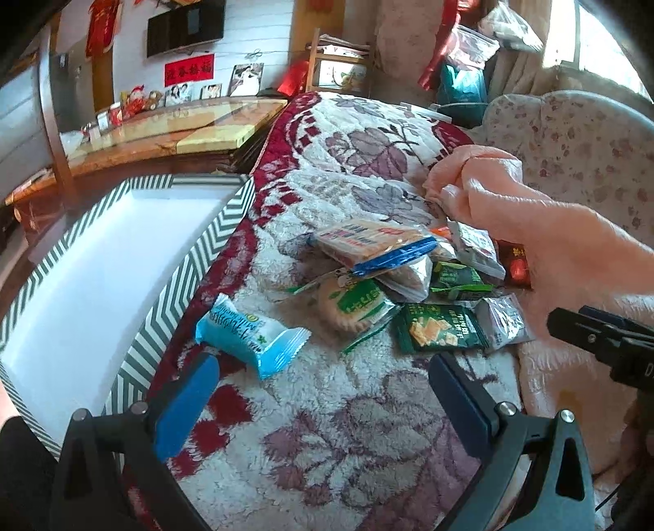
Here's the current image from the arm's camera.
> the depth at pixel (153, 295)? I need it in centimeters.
18.4
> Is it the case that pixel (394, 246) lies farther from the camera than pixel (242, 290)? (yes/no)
no
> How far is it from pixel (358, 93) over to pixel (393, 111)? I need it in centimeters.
89.7
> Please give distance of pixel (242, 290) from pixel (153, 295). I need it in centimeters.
8.4
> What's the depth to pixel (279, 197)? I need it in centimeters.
33.3
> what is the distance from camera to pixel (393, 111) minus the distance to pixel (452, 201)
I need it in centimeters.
17.4
